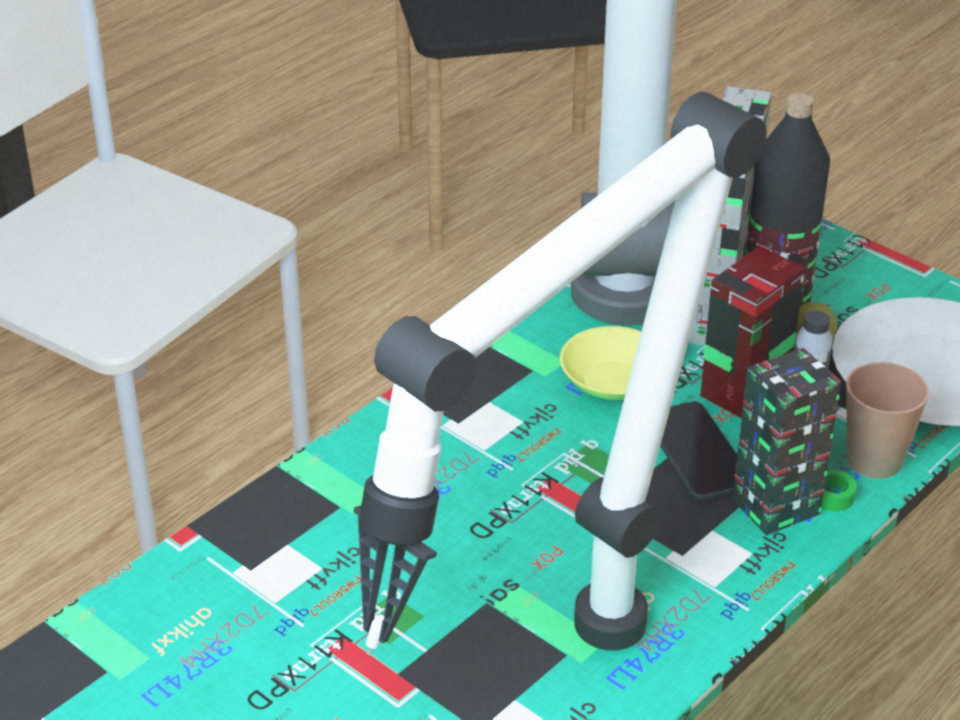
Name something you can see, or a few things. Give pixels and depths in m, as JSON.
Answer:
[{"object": "bowl", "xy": [601, 360], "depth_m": 2.253}, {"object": "plug", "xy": [374, 635], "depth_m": 1.605}]

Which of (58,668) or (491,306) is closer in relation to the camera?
(491,306)

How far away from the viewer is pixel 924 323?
2307 millimetres

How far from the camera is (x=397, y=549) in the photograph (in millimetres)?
1565

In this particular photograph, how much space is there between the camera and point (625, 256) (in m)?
2.268

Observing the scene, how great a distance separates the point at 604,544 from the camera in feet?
5.952

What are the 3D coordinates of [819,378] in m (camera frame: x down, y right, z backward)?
(0.019, 0.356, -1.929)

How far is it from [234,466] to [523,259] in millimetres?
1696

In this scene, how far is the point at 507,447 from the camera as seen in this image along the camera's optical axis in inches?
84.00

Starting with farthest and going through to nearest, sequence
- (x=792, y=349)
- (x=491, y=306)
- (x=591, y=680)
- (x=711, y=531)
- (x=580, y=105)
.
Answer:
(x=580, y=105) > (x=792, y=349) > (x=711, y=531) > (x=591, y=680) > (x=491, y=306)

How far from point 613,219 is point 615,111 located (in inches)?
25.15

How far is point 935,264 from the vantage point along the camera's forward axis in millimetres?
3621

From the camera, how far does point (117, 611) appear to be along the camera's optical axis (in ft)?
6.322

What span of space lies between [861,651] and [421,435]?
150.0 centimetres

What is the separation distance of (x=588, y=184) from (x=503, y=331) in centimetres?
235.9

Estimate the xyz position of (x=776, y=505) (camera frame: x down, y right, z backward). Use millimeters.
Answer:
(158, 322, -1995)

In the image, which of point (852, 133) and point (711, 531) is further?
point (852, 133)

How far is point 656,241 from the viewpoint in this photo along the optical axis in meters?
2.259
